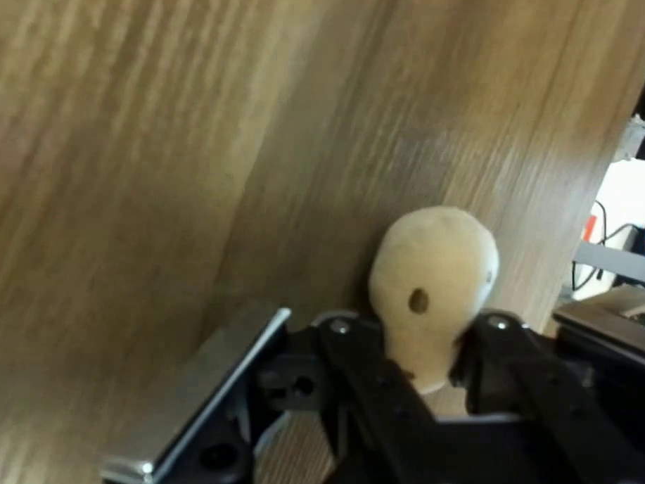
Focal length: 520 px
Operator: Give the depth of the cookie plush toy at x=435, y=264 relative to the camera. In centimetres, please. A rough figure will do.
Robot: Its depth is about 14 centimetres.
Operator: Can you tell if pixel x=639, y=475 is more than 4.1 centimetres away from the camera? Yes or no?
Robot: Yes.
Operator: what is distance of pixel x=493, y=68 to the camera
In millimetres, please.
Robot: About 174 millimetres from the camera.
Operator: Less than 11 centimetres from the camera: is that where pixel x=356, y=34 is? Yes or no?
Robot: No.
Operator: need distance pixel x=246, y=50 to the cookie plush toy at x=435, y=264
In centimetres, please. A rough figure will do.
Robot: 7 centimetres or so.
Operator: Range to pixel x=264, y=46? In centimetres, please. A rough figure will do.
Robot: Roughly 12 centimetres.
